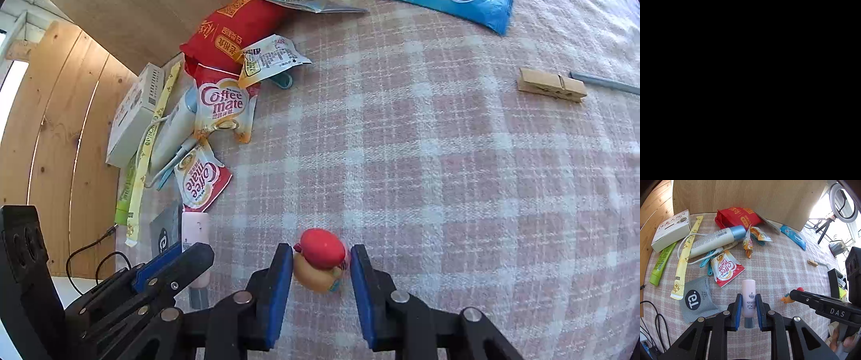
the pink tube near (748, 297) distance from viewpoint	4 in.
the pink tube near (748, 297) to pixel (746, 204) dist	11 in.
far object pixel (687, 289) vs pixel (746, 204)	Pixel (746, 204).
depth excess of pixel (811, 246) over pixel (755, 300)	7 in.
